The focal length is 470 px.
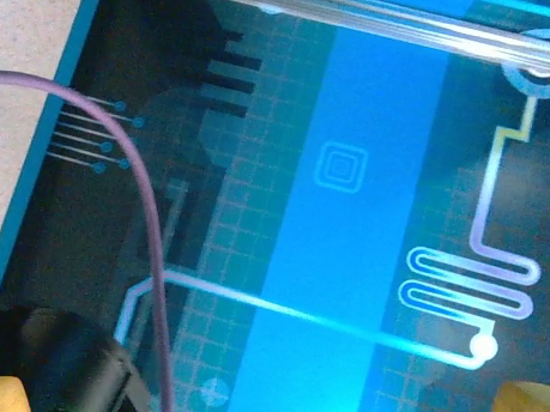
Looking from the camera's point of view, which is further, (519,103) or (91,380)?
(519,103)

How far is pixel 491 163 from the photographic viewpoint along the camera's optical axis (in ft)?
2.54

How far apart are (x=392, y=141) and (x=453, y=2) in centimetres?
23.0

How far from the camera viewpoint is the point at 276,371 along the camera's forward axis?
715 millimetres

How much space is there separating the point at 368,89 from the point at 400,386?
0.48 meters

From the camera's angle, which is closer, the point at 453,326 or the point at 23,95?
the point at 23,95

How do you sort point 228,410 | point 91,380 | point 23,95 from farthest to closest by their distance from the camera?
point 228,410
point 23,95
point 91,380

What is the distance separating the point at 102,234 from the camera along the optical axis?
0.75m

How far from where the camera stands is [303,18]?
0.82m

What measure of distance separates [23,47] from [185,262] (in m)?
0.39

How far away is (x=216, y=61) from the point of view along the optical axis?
81.0 centimetres

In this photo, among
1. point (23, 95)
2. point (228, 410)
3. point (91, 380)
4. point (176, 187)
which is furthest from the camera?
point (176, 187)

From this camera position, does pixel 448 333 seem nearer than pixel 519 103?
Yes

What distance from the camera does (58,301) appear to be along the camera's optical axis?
72.7 centimetres

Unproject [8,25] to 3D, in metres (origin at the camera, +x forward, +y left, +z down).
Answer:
(0.600, 0.347, -0.235)

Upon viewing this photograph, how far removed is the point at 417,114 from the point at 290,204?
0.26 meters

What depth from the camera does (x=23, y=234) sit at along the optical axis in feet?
2.45

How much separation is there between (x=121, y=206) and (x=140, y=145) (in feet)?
0.35

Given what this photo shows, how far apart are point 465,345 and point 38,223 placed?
2.332 feet

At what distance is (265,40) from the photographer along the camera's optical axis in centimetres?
81.7

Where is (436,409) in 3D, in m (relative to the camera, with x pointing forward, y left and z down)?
(0.703, -0.246, 0.310)

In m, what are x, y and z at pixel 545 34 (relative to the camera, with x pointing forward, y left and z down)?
(0.765, -0.424, -0.268)

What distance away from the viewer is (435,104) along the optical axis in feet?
2.60
